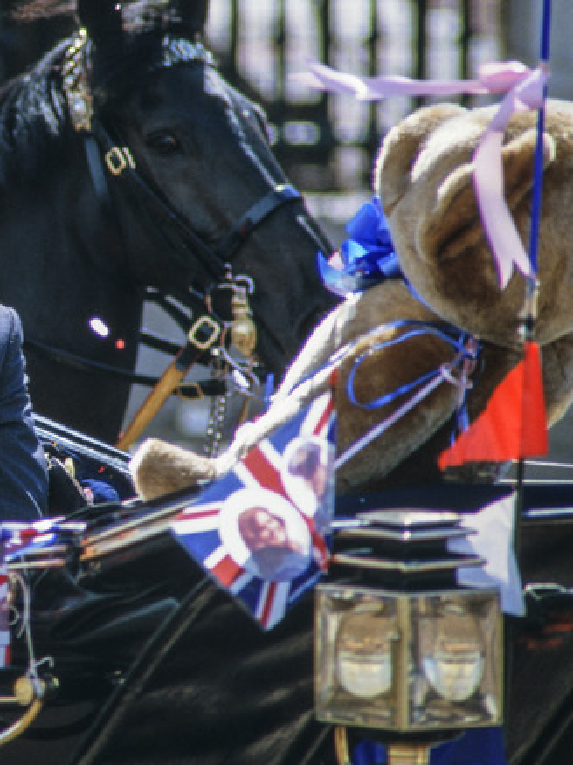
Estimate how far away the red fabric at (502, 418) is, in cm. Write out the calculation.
Endpoints: (537, 344), (441, 469)
Actual size: about 21.2 cm
Size in pixels = sqrt((537 - 441)^2 + (469 - 344)^2) = 158 px
Focal length: about 10810 px
Depth = focal length * actual size / size in pixels = 10810 * 21.2 / 158 = 1450.5 cm
